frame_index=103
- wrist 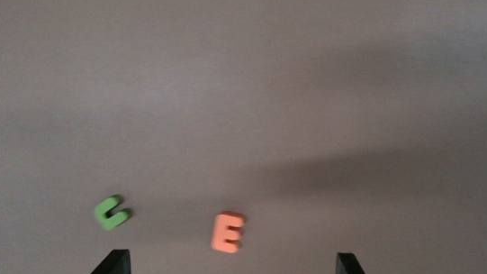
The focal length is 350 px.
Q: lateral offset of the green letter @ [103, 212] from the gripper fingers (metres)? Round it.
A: Left: 0.12 m.
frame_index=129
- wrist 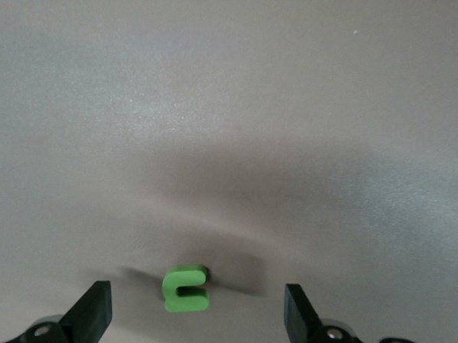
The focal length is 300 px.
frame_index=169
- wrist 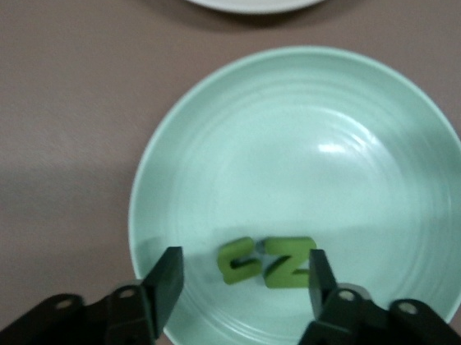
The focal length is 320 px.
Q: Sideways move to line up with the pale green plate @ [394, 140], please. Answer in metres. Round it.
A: Right: 0.09 m.
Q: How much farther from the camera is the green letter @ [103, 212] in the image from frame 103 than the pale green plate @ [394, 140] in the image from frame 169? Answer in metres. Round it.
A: 0.10 m.
